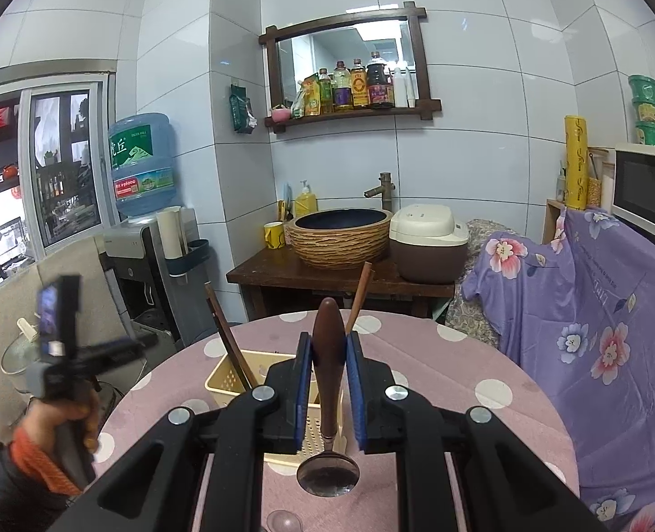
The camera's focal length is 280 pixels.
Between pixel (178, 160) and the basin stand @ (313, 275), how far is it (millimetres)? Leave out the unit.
729
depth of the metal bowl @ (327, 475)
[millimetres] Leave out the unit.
103
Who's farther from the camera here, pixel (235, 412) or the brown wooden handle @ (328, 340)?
brown wooden handle @ (328, 340)
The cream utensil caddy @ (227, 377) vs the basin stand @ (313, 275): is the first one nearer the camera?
Yes
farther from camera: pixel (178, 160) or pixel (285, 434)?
pixel (178, 160)
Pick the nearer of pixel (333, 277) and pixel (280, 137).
pixel (333, 277)
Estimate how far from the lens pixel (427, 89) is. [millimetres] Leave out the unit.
904
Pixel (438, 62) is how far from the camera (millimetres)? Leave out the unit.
860
